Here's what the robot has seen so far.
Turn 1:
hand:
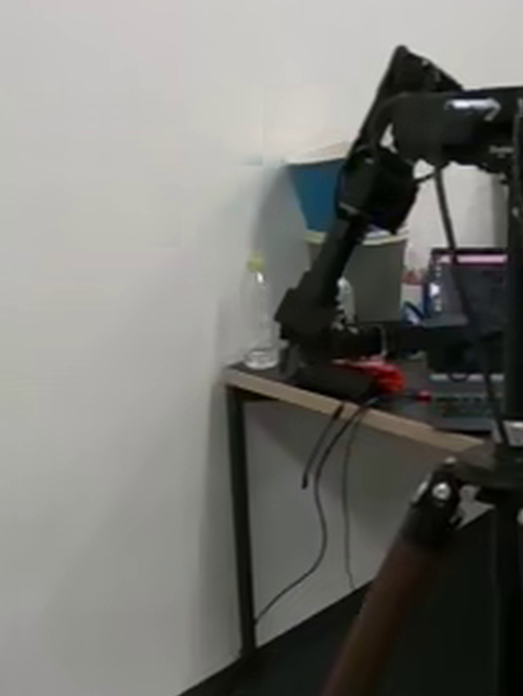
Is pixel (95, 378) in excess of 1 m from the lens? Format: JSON {"value": true}
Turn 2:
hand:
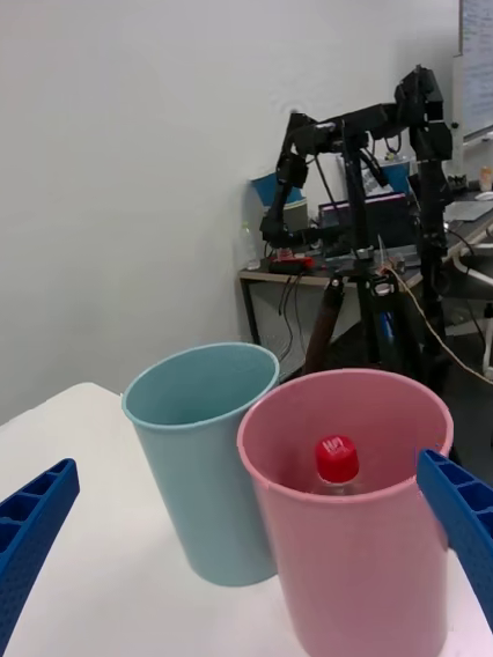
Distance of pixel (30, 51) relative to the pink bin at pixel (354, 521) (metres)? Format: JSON {"value_m": 1.54}
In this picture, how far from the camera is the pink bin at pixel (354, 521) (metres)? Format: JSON {"value_m": 0.29}
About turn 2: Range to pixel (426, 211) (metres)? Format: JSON {"value_m": 0.78}
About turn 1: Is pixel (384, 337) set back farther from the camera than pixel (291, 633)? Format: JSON {"value": false}
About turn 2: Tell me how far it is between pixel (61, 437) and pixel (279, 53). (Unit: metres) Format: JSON {"value_m": 1.87}
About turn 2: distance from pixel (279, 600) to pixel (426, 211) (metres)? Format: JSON {"value_m": 0.64}
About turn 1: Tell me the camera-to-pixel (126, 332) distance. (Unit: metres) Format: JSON {"value_m": 1.73}
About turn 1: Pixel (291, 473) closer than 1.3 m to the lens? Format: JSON {"value": false}
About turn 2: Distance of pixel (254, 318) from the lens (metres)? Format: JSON {"value_m": 2.11}
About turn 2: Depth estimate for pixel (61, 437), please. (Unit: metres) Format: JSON {"value_m": 0.84}
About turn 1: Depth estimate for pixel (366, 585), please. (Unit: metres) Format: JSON {"value_m": 2.32}
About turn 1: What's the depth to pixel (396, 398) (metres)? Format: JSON {"value_m": 1.71}
